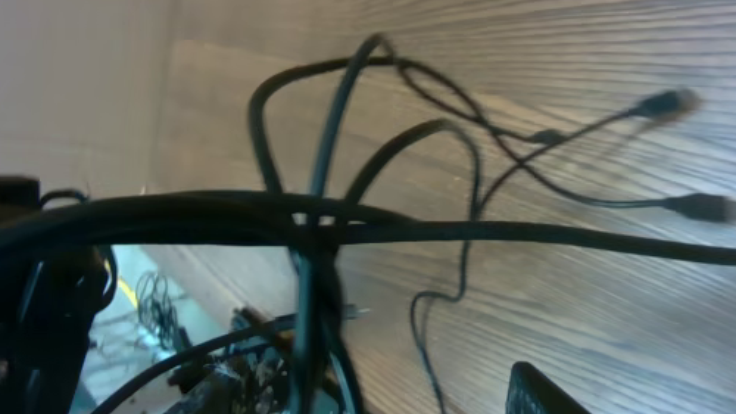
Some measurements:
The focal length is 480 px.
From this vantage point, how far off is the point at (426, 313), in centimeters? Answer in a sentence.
Along the camera's viewing axis, the point at (426, 313) is 49.1 centimeters out.
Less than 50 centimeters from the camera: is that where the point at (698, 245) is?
yes
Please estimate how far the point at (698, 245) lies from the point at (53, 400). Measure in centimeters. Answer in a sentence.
The segment joining the point at (698, 245) and the point at (53, 400) has a length of 37.4 centimeters.
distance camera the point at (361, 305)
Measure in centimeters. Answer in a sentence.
The point at (361, 305) lies at roughly 55.7 centimeters from the camera.
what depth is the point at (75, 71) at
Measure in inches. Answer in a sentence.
The point at (75, 71) appears at a camera distance of 33.6 inches.
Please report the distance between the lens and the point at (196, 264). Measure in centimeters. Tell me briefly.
The point at (196, 264) sits 84.2 centimeters from the camera.
